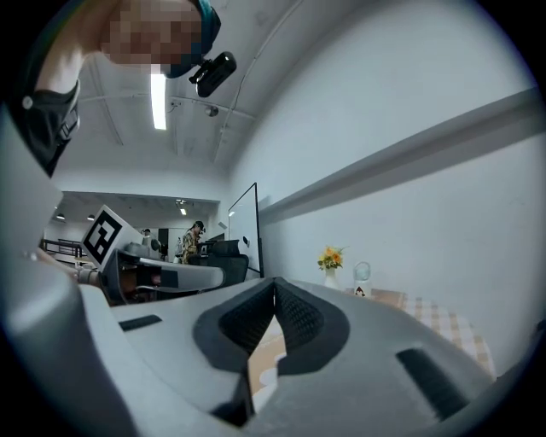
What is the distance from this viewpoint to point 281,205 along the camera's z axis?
1.265 m

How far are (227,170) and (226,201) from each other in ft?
2.738

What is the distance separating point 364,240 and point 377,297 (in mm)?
313

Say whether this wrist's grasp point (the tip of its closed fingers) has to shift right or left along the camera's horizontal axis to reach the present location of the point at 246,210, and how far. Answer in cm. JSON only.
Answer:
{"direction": "left", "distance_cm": 32.4}

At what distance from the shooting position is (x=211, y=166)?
2.941 meters

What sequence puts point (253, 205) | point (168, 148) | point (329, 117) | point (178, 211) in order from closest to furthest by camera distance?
point (329, 117) < point (253, 205) < point (168, 148) < point (178, 211)

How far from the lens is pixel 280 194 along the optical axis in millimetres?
1132

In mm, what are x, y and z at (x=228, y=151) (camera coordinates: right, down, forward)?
(-1026, -1379, 2552)

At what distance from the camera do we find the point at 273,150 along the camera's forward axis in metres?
1.257

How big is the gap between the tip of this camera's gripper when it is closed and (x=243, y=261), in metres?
1.094

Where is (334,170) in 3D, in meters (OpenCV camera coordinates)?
(0.341, -0.255, 0.679)

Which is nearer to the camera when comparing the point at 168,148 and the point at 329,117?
the point at 329,117

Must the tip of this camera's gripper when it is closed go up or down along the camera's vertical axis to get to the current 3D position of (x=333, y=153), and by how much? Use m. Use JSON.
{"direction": "up", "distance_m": 0.415}

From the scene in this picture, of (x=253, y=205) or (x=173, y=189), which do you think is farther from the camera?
(x=173, y=189)

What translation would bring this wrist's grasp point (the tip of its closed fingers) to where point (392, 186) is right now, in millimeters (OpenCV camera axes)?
(603, -197, 405)

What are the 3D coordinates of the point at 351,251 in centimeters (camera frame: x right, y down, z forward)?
(46.4, 22.5, 70.9)

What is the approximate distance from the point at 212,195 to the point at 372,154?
309.1cm

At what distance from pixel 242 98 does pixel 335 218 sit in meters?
1.868

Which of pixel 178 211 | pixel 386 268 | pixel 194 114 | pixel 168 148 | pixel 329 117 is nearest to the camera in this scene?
pixel 386 268

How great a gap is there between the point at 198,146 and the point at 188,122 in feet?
2.319

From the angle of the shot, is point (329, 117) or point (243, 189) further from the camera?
point (243, 189)

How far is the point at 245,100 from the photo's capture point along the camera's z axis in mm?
1380

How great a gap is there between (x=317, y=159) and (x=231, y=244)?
106.2cm

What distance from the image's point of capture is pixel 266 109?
4.713 ft

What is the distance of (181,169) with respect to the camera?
8.404 feet

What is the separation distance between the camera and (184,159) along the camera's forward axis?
2.615m

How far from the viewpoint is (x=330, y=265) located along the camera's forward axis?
0.546 meters
